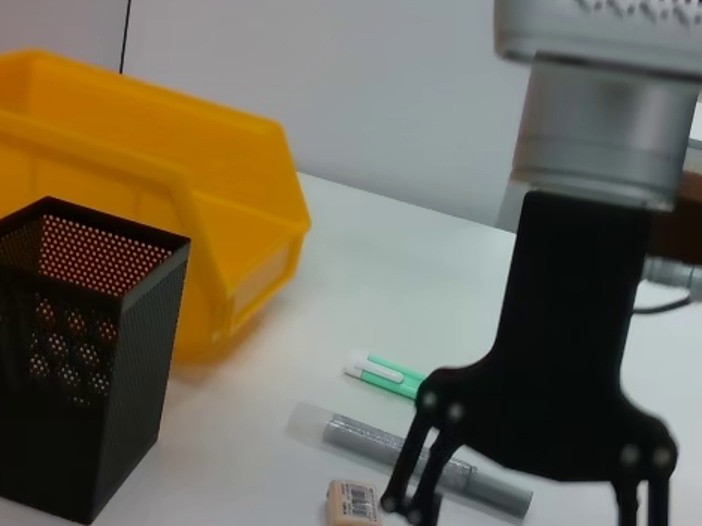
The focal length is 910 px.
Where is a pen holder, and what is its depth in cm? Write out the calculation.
Position in the image: (57, 350)
Edge pixels: (27, 505), (78, 206)
Apparent size = √((78 - 27)² + (505 - 206)²) = 303 px
Real size ≈ 13.0 cm
Depth = focal length × real size / apparent size = 910 × 13.0 / 303 = 39.0 cm
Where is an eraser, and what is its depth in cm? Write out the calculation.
Position in the image: (354, 513)
Edge pixels: (324, 517), (380, 517)
Apparent size = 380 - 324 = 56 px
Real size ≈ 2.5 cm
Depth = focal length × real size / apparent size = 910 × 2.5 / 56 = 40.6 cm
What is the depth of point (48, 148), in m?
0.48
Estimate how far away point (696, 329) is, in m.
0.74
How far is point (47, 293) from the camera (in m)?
0.35
